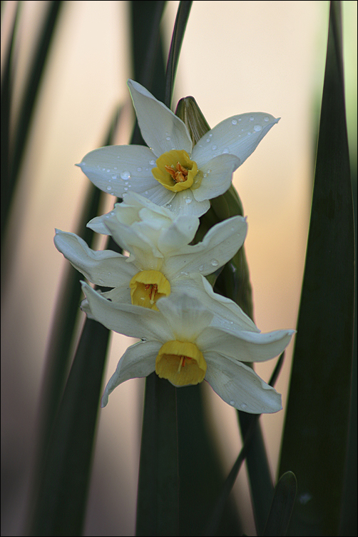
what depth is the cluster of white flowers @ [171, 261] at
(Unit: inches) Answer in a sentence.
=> In this image, the depth of the cluster of white flowers @ [171, 261] is roughly 3.8 inches.
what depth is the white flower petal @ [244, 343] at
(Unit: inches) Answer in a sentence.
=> In this image, the depth of the white flower petal @ [244, 343] is roughly 3.7 inches.
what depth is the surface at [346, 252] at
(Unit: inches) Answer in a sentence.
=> In this image, the depth of the surface at [346, 252] is roughly 4.6 inches.
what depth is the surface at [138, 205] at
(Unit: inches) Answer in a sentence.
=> In this image, the depth of the surface at [138, 205] is roughly 3.6 inches.
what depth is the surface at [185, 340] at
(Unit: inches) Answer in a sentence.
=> In this image, the depth of the surface at [185, 340] is roughly 3.8 inches.
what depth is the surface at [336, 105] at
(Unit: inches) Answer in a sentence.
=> In this image, the depth of the surface at [336, 105] is roughly 4.7 inches.
